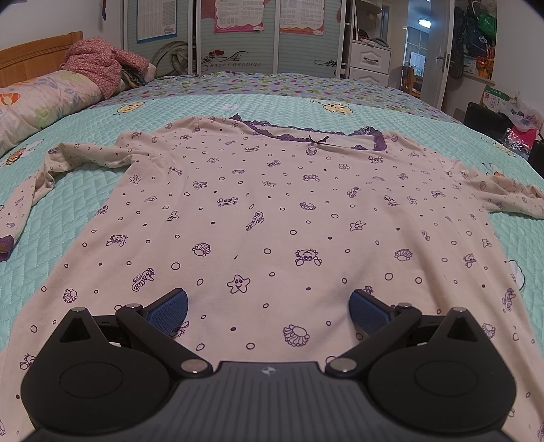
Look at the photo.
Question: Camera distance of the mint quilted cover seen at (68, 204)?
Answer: 8.2 in

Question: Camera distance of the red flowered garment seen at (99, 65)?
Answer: 30.3 in

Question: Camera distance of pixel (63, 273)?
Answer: 5.0 in

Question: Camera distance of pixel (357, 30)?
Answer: 61.7 in

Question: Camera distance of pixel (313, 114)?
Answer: 18.6 in

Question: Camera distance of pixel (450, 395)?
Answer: 1.4 in

